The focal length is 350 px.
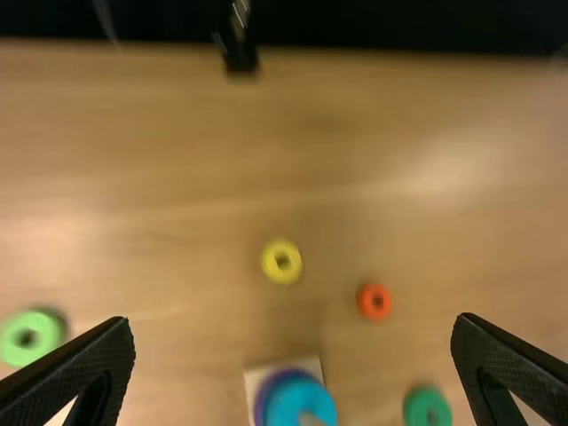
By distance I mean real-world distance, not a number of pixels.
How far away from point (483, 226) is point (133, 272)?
19.46 inches

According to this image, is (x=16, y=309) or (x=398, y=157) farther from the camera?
(x=398, y=157)

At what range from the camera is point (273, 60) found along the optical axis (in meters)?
0.520

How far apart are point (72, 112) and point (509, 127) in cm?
69.4

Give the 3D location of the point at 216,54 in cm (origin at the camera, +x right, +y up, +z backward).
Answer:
(-10.0, 22.5, -49.5)

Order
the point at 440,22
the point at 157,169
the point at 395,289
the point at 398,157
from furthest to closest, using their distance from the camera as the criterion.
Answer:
the point at 440,22 > the point at 398,157 > the point at 395,289 > the point at 157,169

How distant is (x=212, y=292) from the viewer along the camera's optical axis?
391mm

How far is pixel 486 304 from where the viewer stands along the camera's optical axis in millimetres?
486

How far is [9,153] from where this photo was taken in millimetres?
379

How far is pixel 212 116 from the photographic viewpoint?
0.462 meters

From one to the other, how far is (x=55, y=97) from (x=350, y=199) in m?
0.390

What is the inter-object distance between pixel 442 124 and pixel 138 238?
0.497m

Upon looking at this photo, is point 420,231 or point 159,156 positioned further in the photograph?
point 420,231

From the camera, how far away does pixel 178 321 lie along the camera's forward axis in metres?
0.373

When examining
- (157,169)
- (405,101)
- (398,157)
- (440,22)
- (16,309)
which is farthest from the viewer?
(440,22)

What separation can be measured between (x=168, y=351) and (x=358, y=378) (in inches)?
8.60

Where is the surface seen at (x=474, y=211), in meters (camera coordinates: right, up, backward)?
(0.290, -0.001, -0.535)

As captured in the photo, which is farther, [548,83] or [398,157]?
[548,83]

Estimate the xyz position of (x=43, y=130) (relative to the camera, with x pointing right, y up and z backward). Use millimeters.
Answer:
(-282, 94, -397)

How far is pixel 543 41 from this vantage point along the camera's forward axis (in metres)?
0.779

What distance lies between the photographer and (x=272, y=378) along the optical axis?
347 mm

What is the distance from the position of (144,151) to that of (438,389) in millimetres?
467

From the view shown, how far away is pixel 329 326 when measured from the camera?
41.5cm
